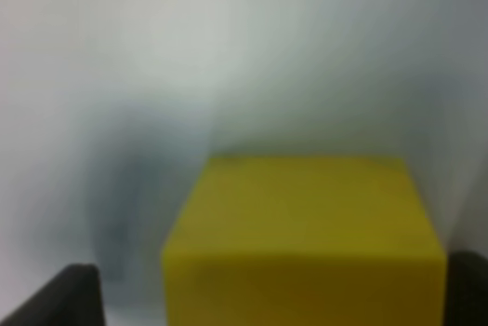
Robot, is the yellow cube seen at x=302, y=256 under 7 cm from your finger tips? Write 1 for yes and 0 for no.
1

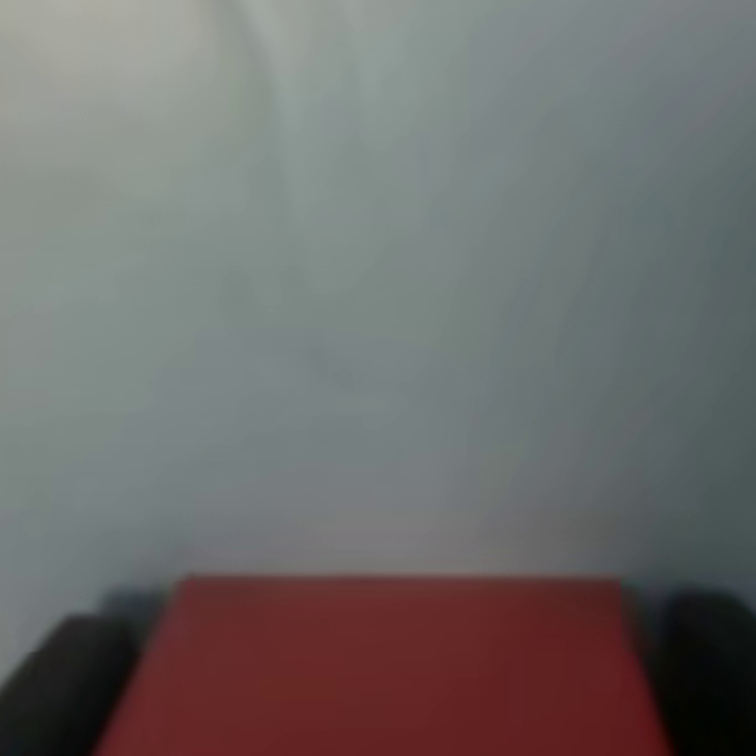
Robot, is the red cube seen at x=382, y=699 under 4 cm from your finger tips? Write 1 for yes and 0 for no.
1

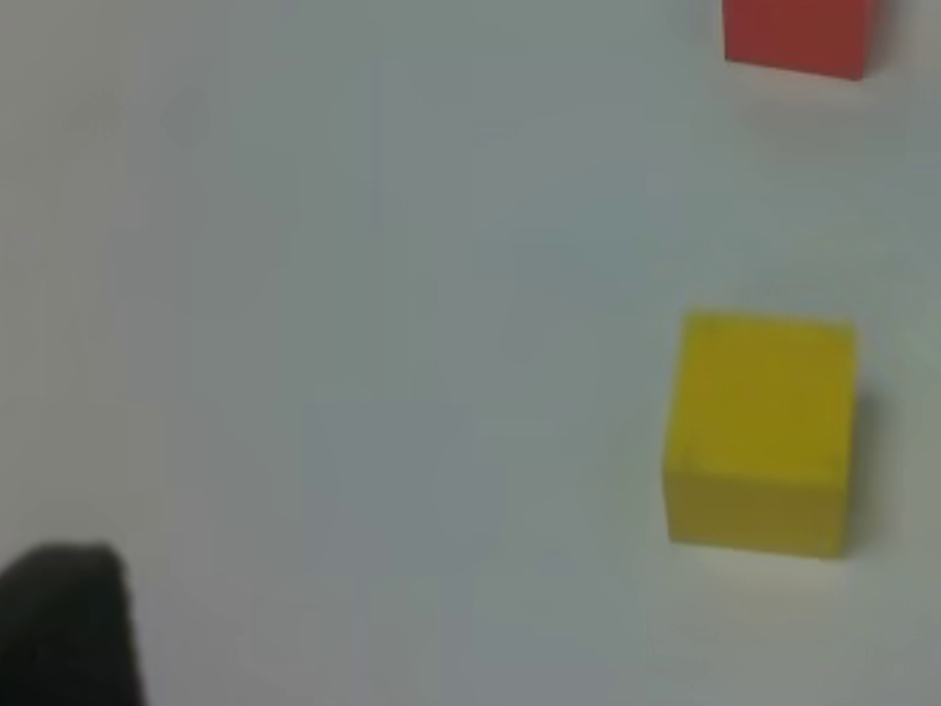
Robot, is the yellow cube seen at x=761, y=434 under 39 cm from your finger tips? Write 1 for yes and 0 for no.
1

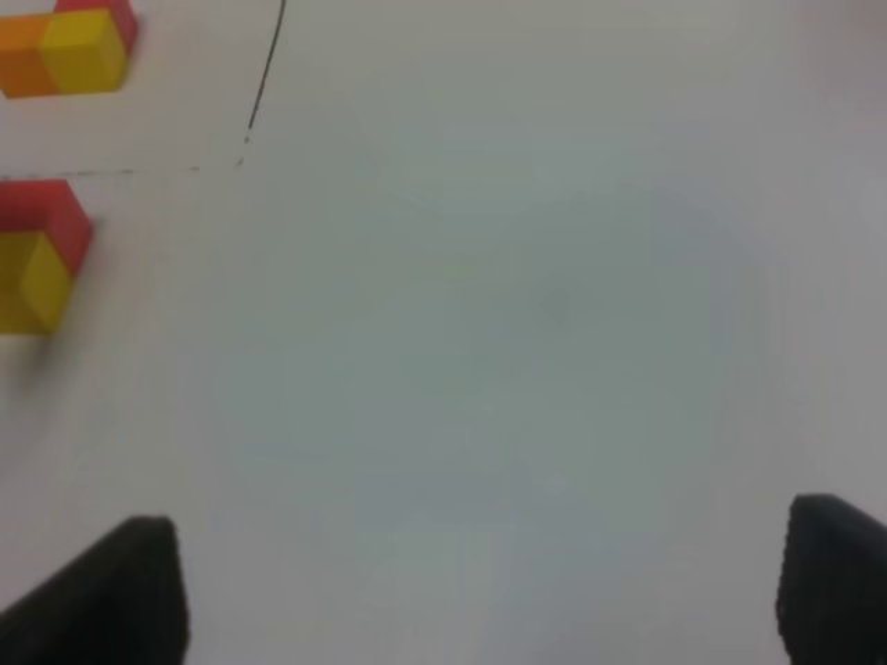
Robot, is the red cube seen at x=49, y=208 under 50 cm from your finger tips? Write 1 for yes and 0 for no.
1

